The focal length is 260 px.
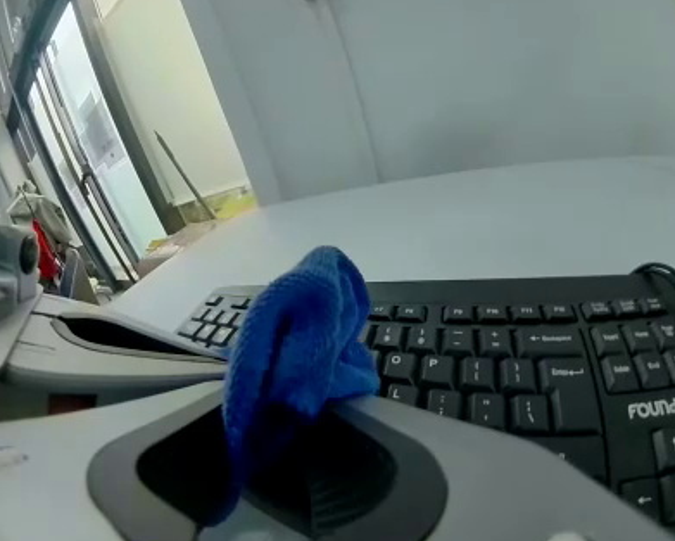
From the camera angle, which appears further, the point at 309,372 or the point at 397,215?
the point at 397,215

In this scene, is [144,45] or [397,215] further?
[144,45]

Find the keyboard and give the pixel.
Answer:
(579,370)

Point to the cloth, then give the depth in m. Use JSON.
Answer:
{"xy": [294, 325], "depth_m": 0.078}

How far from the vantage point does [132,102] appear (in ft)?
3.266

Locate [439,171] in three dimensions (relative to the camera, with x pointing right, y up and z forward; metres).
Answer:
(0.248, 0.228, 0.600)

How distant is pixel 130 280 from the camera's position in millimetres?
2009

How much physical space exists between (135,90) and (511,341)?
1739mm

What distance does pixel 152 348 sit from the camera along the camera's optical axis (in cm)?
11.0

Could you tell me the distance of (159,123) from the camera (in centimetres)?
104.1

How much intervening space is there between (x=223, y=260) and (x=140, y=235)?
1757mm

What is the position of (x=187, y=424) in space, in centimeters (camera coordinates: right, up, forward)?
(-4.1, -4.6, 6.2)

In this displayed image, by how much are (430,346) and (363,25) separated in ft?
2.140

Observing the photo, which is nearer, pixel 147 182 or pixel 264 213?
pixel 264 213

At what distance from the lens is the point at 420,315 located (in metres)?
0.157

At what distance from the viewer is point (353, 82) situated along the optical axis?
1.738ft

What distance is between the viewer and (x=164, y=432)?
2.16 inches

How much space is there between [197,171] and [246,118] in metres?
0.738

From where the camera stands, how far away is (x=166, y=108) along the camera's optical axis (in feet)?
3.220
